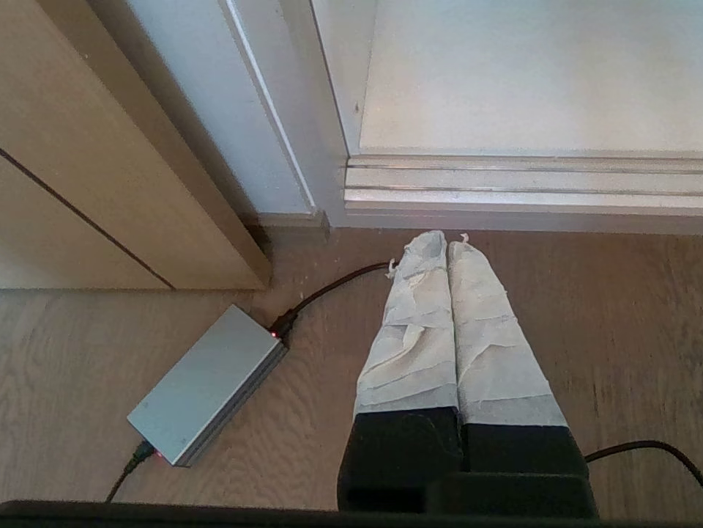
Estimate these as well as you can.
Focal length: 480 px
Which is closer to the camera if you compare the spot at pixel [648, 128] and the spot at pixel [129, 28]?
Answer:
The spot at pixel [129, 28].
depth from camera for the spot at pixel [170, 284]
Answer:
77.2cm.
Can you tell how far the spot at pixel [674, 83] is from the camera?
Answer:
78.3cm.
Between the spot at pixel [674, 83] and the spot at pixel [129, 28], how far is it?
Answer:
84.3cm.
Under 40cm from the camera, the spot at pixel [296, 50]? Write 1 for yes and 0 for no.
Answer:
0
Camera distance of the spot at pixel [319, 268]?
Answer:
80.5cm.
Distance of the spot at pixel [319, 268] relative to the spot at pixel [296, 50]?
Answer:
37.4cm.
